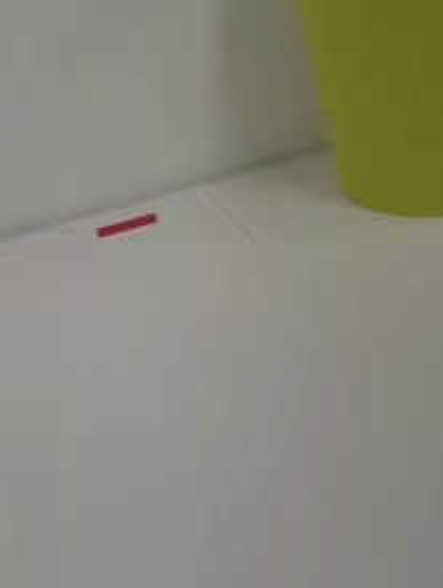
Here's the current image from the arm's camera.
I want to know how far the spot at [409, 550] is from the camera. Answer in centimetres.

It's roughly 29.8 cm from the lens.

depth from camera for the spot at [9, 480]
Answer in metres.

It's roughly 0.387 m from the lens.

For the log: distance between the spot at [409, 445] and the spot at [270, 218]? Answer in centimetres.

27.4 cm

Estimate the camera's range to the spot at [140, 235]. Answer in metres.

About 0.620 m from the camera.

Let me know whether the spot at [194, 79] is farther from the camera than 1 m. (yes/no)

no

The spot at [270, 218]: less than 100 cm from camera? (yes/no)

yes

